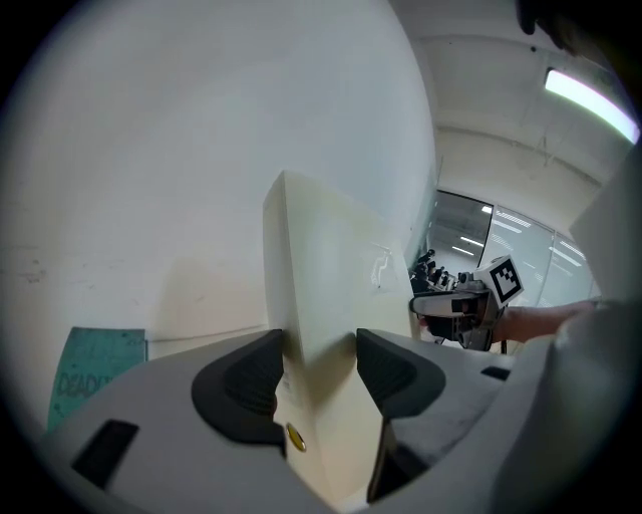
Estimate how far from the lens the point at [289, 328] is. The point at [289, 328] sits about 96 mm away.
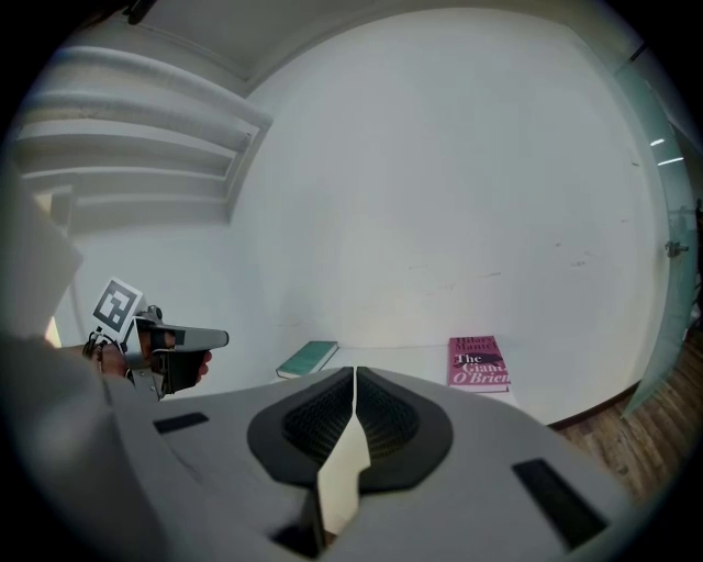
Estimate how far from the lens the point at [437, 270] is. The point at [437, 270] sits about 540 mm away.
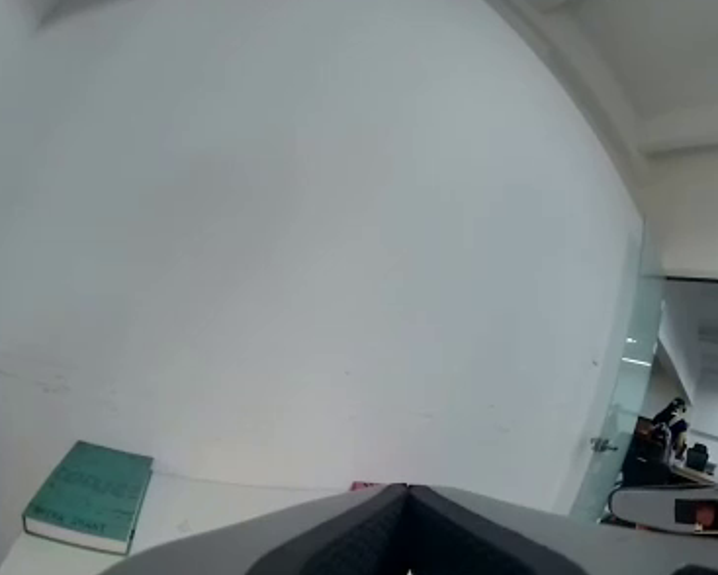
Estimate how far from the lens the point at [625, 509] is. The point at [625, 509] sits about 133 mm away.
